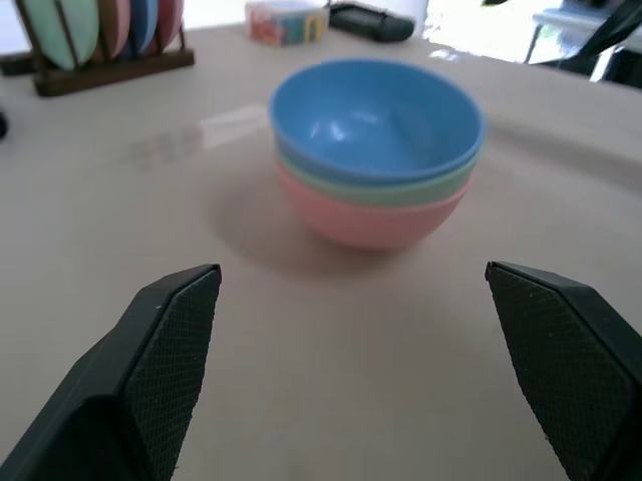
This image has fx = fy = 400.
Estimate the true distance between the green bowl located at x=373, y=189 and point x=456, y=183. (Unit: m) Digits only.
Answer:
0.049
What is the distance between the camera and the green bowl located at x=373, y=189? (Unit: m) Digits only.
Answer:
0.204
i need the depth for the pink bowl located at x=370, y=221
(Unit: m) Digits only.
Answer:
0.215
Point x=456, y=183 is how far from the camera? (Unit: m) Digits only.
Answer:
0.217
What's farther from the viewpoint: point x=196, y=121 or point x=595, y=302?
Answer:
point x=196, y=121
What's the z-distance of point x=578, y=378 from the camera? (Unit: m) Digits only.
Answer:
0.068
From where this photo was taken, how far away is point x=311, y=289? (Unit: m) Digits only.
Answer:
0.240
